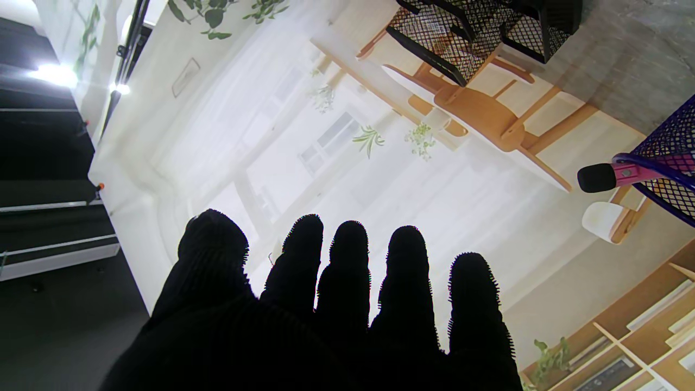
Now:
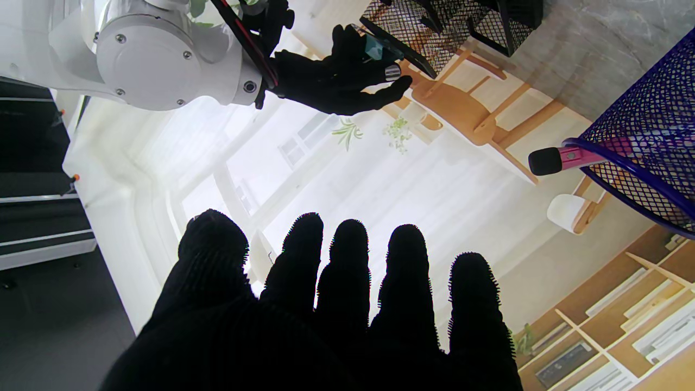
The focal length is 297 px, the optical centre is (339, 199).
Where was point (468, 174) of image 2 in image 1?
[496, 181]
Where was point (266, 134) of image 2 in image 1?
[286, 142]
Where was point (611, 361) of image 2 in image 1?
[656, 378]
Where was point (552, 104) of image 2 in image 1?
[584, 108]
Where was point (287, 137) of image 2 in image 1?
[307, 144]
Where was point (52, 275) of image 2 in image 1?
[78, 278]
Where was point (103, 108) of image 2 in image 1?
[127, 117]
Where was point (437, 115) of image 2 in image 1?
[462, 121]
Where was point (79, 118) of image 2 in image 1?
[104, 127]
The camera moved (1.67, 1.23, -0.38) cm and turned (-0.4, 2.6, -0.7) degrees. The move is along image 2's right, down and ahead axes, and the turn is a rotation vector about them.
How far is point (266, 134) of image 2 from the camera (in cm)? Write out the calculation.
In image 1: (286, 142)
Lens distortion: small
Corrected for the turn = (286, 142) rotated by (0.4, -2.6, 0.7) degrees = (273, 139)
Shift in x = 273 − 266 = 7 px, too small to triangulate
Depth ≈ 73.6 cm
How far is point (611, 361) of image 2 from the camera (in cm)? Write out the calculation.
In image 1: (656, 378)
Lens distortion: too large to triangulate
Depth ≈ 35.4 cm
